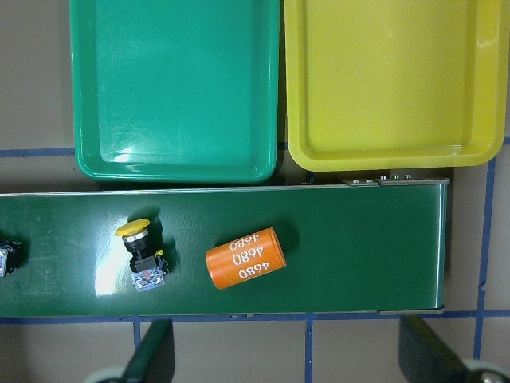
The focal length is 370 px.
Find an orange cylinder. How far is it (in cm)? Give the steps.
Pixel: (252, 255)
Edges: (209, 271), (280, 246)
Span in the image = √((280 − 209)² + (271 − 246)²) = 75 px
Physical span ≈ 8.3 cm
Distance = focal length × physical span / span in the image = 370 × 8.3 / 75 = 40.9 cm
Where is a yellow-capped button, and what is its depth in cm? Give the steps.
Pixel: (131, 227)
Edges: (115, 235), (148, 221)
Span in the image = √((148 − 115)² + (235 − 221)²) = 36 px
Physical span ≈ 3.9 cm
Distance = focal length × physical span / span in the image = 370 × 3.9 / 36 = 40.1 cm
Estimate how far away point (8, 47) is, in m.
0.47
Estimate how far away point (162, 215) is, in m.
0.43
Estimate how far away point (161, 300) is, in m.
0.45
